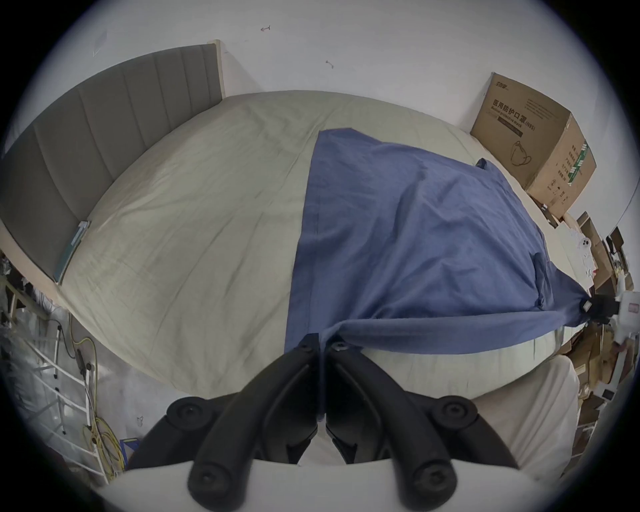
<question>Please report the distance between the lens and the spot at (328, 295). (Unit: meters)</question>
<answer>It's roughly 0.174 m from the lens.</answer>
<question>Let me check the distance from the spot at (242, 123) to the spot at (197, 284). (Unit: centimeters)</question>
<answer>Roughly 47.5 cm in a straight line.</answer>
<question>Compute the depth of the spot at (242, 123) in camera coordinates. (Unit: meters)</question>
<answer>Roughly 0.413 m from the viewpoint.</answer>
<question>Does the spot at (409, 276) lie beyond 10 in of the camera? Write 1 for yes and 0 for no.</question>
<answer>0</answer>
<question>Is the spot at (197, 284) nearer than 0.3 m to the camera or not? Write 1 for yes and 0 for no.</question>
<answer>1</answer>
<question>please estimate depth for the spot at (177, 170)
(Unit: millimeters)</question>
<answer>It's roughly 284 mm from the lens.</answer>
